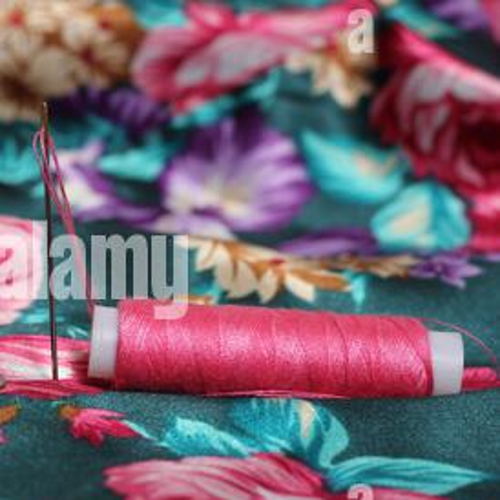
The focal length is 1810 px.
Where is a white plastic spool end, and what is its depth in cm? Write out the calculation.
Pixel: (104, 343)
Opposite edges: (101, 378), (106, 307)
Span in the image = √((106 − 101)² + (378 − 307)²) = 71 px
Real span ≈ 1.2 cm
Distance from the camera = focal length × real span ÷ span in the image = 1810 × 1.2 ÷ 71 = 30.6 cm
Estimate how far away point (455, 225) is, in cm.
40.5
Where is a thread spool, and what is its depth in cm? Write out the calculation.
Pixel: (272, 351)
Opposite edges: (93, 343), (462, 362)
Span in the image = √((462 − 93)² + (362 − 343)²) = 369 px
Real span ≈ 6.4 cm
Distance from the camera = focal length × real span ÷ span in the image = 1810 × 6.4 ÷ 369 = 31.4 cm
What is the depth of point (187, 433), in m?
0.290
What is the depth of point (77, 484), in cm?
26.8
